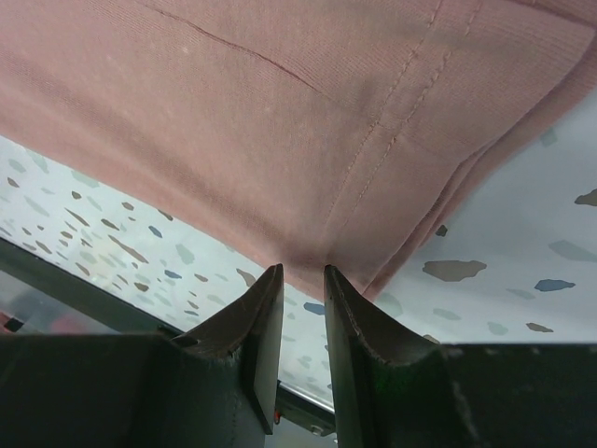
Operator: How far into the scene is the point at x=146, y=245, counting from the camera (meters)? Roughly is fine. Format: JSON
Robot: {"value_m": 0.23}
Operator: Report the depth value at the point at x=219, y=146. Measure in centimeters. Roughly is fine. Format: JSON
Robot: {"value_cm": 13}
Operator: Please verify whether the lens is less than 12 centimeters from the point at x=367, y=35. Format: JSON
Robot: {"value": true}
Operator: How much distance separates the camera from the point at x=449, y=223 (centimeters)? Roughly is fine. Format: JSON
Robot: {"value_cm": 12}
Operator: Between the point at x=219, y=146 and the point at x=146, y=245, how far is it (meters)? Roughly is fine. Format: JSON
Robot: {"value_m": 0.13}
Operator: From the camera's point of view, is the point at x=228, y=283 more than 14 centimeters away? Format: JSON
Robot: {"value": true}
